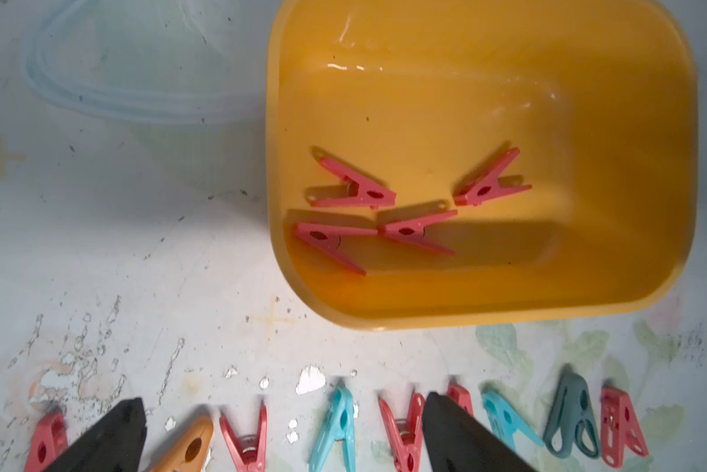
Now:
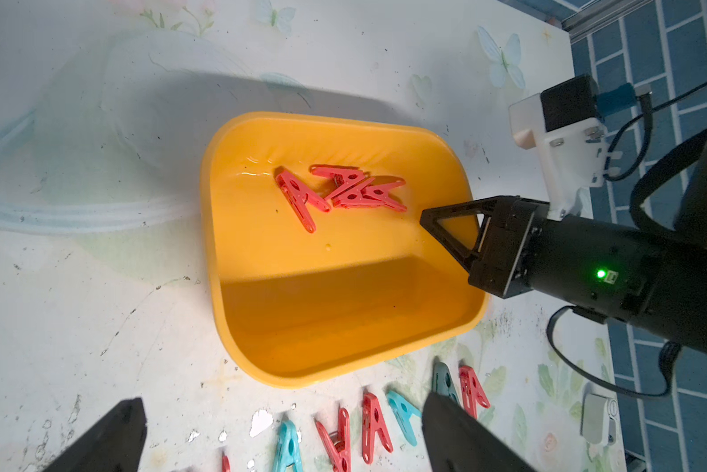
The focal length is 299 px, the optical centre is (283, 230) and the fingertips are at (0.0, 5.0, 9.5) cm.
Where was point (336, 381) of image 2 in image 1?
[415, 358]
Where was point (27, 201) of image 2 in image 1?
[86, 79]
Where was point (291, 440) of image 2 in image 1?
[344, 412]
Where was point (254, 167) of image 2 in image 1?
[345, 56]
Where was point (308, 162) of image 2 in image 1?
[422, 53]
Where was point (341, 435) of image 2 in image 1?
[411, 426]
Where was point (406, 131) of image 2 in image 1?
out of view
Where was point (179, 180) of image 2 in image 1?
[249, 74]
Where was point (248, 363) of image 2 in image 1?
[308, 293]
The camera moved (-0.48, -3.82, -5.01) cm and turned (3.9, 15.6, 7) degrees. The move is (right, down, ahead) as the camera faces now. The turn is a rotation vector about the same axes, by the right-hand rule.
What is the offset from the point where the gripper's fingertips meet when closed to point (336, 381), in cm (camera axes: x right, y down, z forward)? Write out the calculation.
Same point in image 1: (415, 358)
Lens distortion: small, but non-square pixels can throw off triangulation
Depth ≈ 28.0 cm
Right of the camera ≈ 5.0 cm
Down from the camera ≈ 13.1 cm
Offset = (right, down, depth) − fingertips = (5.0, 13.1, 28.0) − (0.0, 5.0, 9.5) = (5.0, 8.1, 18.5) cm
Between the fingers? no
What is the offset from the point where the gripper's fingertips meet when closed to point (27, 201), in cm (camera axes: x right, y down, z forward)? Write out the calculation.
Same point in image 1: (86, 79)
Lens distortion: small
Corrected for the turn = (86, 79) rotated by (-3.9, -15.6, -7) degrees = (-72, 103)
Shift in x = -72 − 27 = -99 px
Pixels from centre = -72 − 283 = -355 px
Depth = (focal length × move right − pixels from centre × move ahead) ÷ shift = (299 × (-0.48) − (-355) × (-5.01)) ÷ (-99) = (-143.52 − 1778.55) ÷ (-99) = -1922.07 ÷ (-99) = 19.4 cm
Right of the camera = (x − centre x) × depth ÷ focal length = (27 − 283) × 19.4 ÷ 299 = -16.6 cm
Down from the camera = (y − centre y) × depth ÷ focal length = (201 − 230) × 19.4 ÷ 299 = -1.9 cm
Offset = (right, down, depth) − fingertips = (-16.6, -1.9, 19.4) − (0.0, 5.0, 9.5) = (-16.6, -6.9, 9.9) cm
Between the fingers? no
